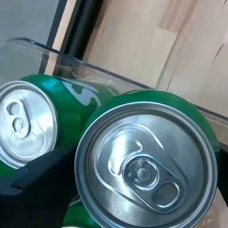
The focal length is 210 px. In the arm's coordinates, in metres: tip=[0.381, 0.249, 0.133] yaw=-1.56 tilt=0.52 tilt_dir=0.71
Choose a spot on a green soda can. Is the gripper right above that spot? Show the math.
Green soda can: at (144, 167)
Where the gripper would land: (146, 151)
Gap right in the image ≈ 0.006 m
Gap up in the image ≈ -0.003 m
Image right, in the arm's axes = (cos(yaw), sin(yaw)) = (cos(-1.56), sin(-1.56)) = (0.011, -1.000)
Image up, in the arm's axes = (-sin(yaw), cos(yaw)) = (1.000, 0.011)
Move = gap right * image right + gap up * image up = 0.006 * (0.011, -1.000) + (-0.003) * (1.000, 0.011) = (-0.003, -0.006) m
New position = tip + move = (0.381, 0.249) + (-0.003, -0.006) = (0.378, 0.243) m
Distance to move = sqrt((-0.003)^2 + (-0.006)^2) = 0.007 m
Lined up (within 0.02 m)? 0.007 < 0.02, so yes
